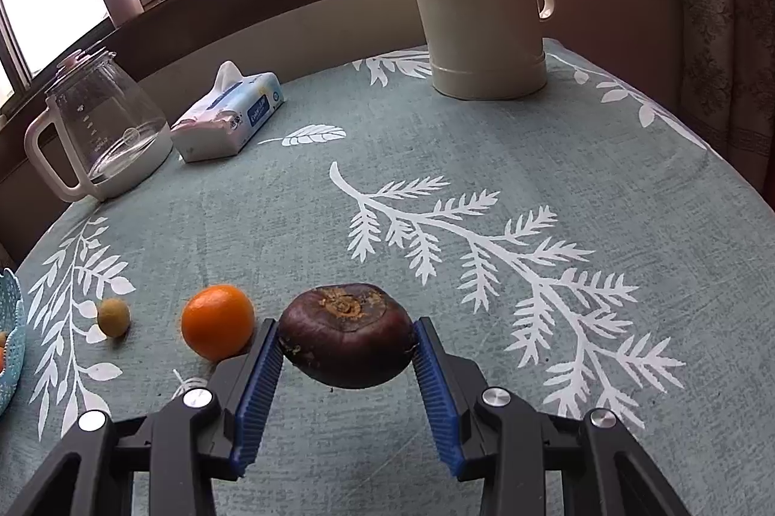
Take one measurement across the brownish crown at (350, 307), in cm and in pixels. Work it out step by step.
Real size ≈ 1.9 cm
Edges: (324, 307), (385, 309)
Size in pixels = √((385 - 324)² + (309 - 307)²) = 61 px
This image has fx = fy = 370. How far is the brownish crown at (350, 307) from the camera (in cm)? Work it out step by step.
Depth = focal length × real size / size in pixels = 370 × 1.9 / 61 = 11.5 cm
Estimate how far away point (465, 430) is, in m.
0.07
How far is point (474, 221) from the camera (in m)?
0.20
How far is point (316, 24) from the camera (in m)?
0.53
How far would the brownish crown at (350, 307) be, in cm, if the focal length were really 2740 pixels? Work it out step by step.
Depth = focal length × real size / size in pixels = 2740 × 1.9 / 61 = 85.3 cm
